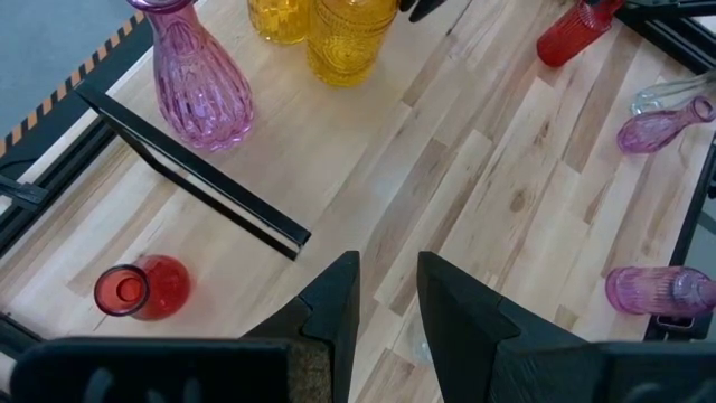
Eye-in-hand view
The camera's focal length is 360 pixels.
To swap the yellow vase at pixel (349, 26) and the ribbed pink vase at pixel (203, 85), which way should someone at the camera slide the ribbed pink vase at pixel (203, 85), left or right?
right

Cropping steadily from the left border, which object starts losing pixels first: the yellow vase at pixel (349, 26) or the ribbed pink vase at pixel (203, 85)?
the ribbed pink vase

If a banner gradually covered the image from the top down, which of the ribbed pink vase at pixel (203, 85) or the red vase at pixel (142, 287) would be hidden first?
the ribbed pink vase

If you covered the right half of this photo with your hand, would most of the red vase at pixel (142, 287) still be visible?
yes

